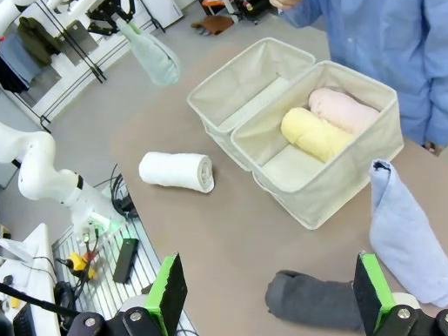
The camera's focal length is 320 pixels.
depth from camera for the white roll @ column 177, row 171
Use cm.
73.8 cm
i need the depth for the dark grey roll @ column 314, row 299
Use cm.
46.2 cm
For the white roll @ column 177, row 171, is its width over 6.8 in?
nope
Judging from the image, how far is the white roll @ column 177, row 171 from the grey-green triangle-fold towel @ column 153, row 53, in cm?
28.3 cm
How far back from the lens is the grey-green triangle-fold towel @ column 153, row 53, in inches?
24.8 in
